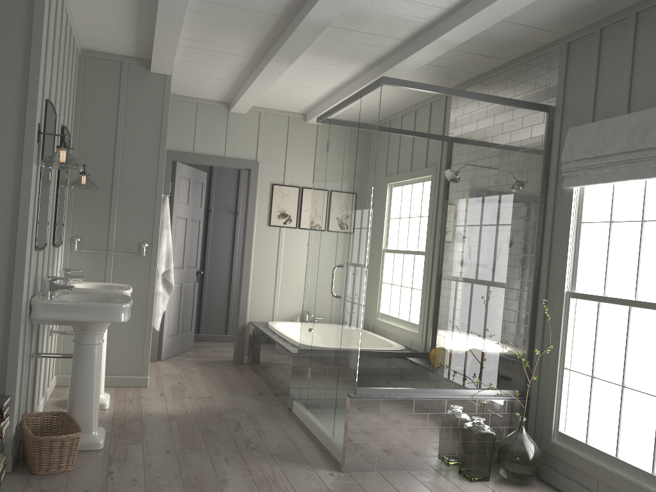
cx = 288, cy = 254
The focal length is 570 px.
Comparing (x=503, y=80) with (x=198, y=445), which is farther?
(x=503, y=80)

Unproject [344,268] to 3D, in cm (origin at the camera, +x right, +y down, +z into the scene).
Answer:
(37, 9, 373)

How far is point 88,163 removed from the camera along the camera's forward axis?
4.69 m

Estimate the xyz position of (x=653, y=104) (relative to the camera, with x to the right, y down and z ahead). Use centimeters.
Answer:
(190, -78, 295)

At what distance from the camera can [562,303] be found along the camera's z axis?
11.3 feet

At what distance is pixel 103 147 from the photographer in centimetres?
472

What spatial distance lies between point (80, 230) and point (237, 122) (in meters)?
2.16

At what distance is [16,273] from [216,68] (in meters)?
2.68

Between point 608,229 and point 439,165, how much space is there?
1.02 m

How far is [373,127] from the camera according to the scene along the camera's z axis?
136 inches

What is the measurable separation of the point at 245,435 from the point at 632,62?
324 cm

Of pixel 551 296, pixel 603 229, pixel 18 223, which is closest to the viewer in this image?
pixel 18 223

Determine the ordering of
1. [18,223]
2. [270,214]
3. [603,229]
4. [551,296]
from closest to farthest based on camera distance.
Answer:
[18,223], [603,229], [551,296], [270,214]

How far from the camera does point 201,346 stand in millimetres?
6966

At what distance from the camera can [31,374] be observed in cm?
350

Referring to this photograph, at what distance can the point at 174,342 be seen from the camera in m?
6.23

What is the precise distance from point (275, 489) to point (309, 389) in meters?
1.23

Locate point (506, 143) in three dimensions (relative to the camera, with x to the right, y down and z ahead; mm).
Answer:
(1392, -709, 3613)

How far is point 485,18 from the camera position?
10.5 ft

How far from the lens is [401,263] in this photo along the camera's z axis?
3.45m

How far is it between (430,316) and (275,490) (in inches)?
54.3

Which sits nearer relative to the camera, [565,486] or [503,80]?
[565,486]

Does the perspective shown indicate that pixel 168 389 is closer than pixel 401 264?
No
